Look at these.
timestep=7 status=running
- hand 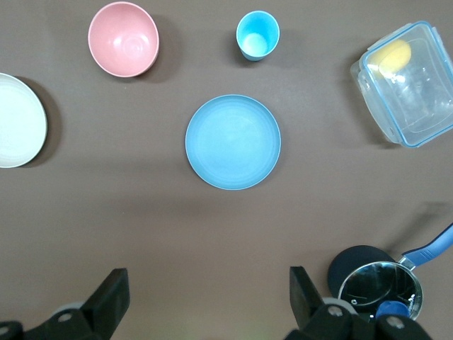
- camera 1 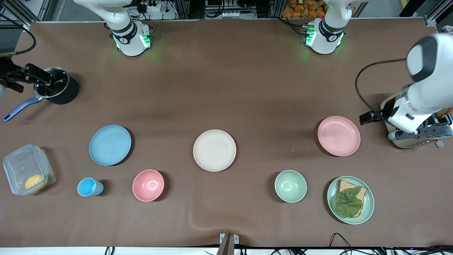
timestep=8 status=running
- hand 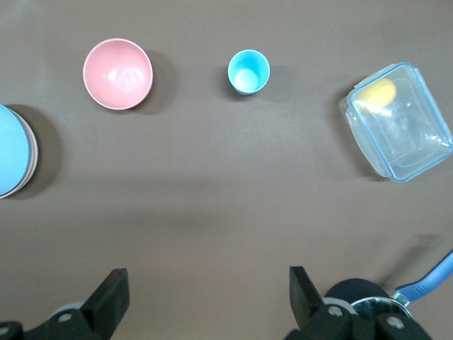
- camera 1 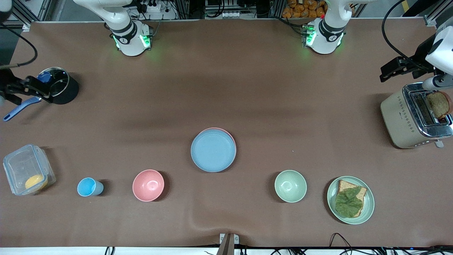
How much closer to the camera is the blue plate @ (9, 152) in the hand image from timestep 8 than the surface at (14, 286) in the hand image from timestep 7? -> 4.1 inches
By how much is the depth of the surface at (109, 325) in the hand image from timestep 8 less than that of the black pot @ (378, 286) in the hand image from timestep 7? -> 16.6 inches
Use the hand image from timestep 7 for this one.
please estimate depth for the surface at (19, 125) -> 22.8 inches
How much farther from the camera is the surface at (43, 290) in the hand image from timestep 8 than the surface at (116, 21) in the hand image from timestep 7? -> 3.4 inches
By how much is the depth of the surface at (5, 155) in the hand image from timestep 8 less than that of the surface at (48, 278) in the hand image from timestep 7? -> 3.6 inches
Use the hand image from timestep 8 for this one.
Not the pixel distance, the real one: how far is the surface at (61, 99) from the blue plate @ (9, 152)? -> 5.9 inches
